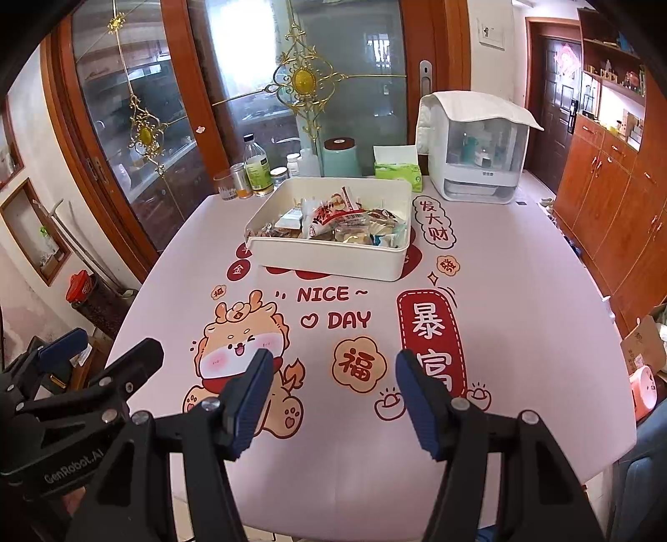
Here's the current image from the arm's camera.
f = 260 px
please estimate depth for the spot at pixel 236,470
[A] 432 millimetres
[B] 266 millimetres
B
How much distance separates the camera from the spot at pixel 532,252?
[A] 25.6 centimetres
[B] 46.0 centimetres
B
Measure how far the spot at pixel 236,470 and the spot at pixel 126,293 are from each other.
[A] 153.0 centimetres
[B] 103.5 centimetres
A
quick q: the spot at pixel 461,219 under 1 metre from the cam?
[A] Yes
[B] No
A
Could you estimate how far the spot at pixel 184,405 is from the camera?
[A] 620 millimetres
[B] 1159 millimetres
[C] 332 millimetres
C
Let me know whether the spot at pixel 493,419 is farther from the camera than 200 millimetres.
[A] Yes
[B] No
B
